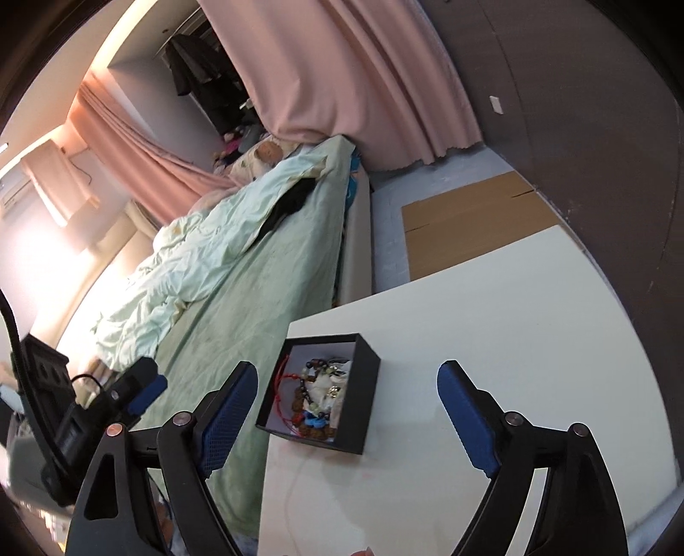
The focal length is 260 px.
- the spot at pixel [324, 511] depth value: 20.0 centimeters
- the spot at pixel [153, 368] depth value: 13.7 centimeters
- the spot at pixel [250, 113] depth value: 202.3 centimeters
- the spot at pixel [210, 171] depth value: 187.6 centimeters
- the spot at pixel [478, 377] depth value: 22.3 centimeters
